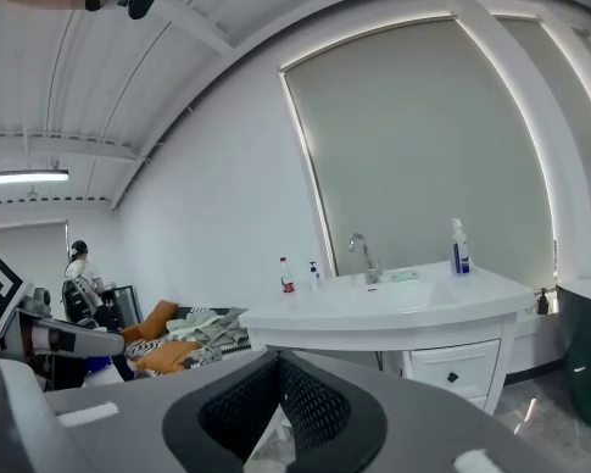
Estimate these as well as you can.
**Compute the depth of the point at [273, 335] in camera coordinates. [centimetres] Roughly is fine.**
65 cm

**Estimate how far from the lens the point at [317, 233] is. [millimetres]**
1082 mm

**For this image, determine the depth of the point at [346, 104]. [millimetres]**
1119 mm

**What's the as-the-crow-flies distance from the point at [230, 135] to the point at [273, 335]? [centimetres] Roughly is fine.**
146 cm

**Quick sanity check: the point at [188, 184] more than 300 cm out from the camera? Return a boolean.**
false

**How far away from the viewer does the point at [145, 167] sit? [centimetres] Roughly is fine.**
209 cm

